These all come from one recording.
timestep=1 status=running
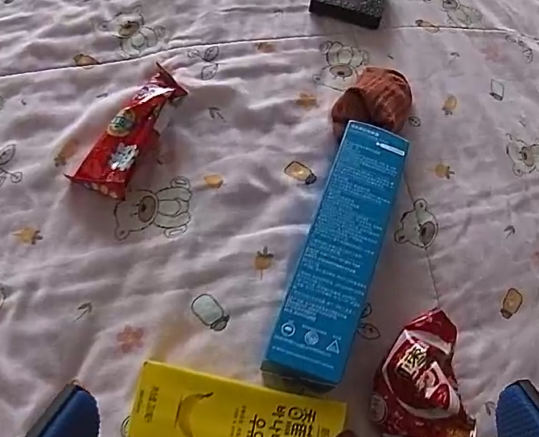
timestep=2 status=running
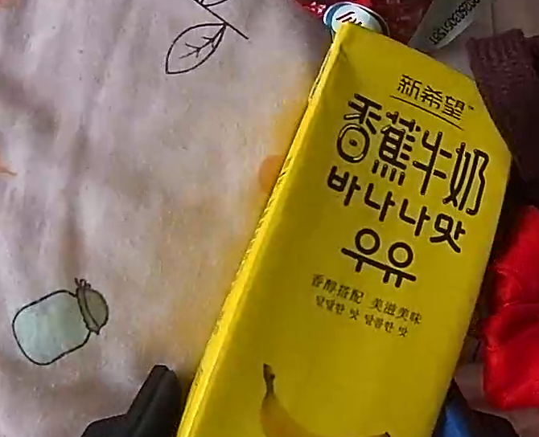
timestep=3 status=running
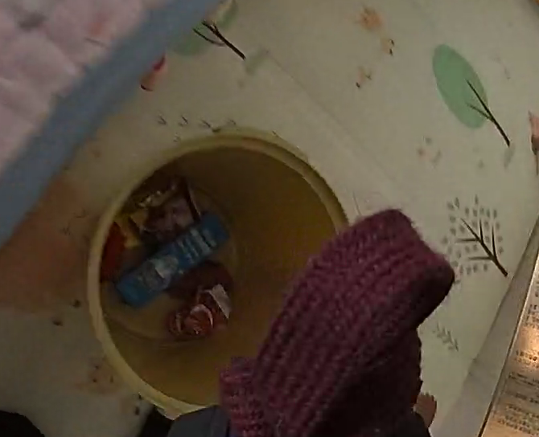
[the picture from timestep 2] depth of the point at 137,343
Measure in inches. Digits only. 4.7
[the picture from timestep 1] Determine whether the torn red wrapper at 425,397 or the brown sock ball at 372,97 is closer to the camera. torn red wrapper
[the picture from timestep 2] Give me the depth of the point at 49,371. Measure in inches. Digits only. 4.5
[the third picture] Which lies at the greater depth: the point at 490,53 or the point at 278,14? point at 490,53
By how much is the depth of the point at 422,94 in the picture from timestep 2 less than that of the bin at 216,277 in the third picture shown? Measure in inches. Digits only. 24.1
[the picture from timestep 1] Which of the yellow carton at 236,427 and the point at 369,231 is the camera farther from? point at 369,231
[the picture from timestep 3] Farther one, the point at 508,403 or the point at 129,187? point at 129,187
